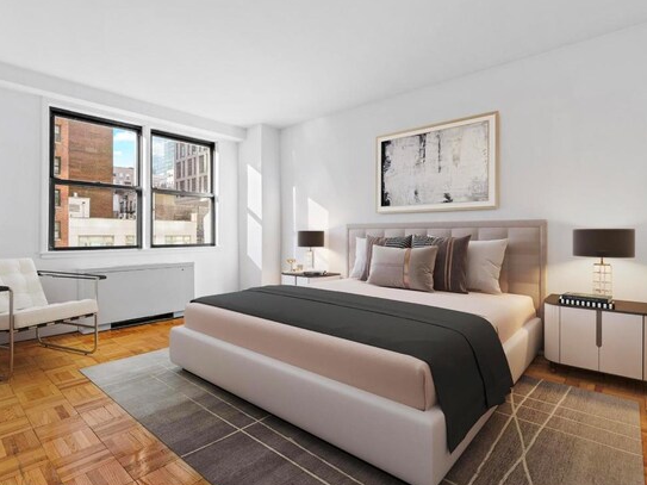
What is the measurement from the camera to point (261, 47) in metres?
3.18

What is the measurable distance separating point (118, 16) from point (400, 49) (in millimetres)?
2320

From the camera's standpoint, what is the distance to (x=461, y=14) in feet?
9.01

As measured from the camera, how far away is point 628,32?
9.61 feet

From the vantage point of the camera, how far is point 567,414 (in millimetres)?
2275

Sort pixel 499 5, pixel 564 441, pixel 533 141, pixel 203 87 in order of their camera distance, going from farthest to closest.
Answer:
1. pixel 203 87
2. pixel 533 141
3. pixel 499 5
4. pixel 564 441

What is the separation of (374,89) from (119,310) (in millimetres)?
3979

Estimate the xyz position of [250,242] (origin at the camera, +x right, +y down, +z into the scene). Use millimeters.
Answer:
(-1141, -2, 5615)

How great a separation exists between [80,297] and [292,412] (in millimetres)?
3307

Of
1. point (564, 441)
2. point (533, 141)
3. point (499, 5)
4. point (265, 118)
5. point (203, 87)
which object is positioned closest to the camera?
point (564, 441)

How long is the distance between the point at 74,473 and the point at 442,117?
13.6 ft

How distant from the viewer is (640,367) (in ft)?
8.30

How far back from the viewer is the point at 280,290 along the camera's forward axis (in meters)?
3.20

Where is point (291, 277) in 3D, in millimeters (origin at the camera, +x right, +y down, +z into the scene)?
(-479, 505, 5301)

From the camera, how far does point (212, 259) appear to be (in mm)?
5532

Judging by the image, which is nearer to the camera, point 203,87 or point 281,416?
point 281,416

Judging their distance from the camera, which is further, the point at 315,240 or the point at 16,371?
the point at 315,240

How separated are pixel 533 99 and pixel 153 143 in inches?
180

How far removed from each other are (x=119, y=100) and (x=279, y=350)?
379cm

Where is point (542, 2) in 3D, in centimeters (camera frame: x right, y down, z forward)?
(159, -174, 262)

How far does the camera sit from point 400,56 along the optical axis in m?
3.38

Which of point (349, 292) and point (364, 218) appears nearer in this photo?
point (349, 292)

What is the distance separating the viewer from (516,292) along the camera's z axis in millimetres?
3441
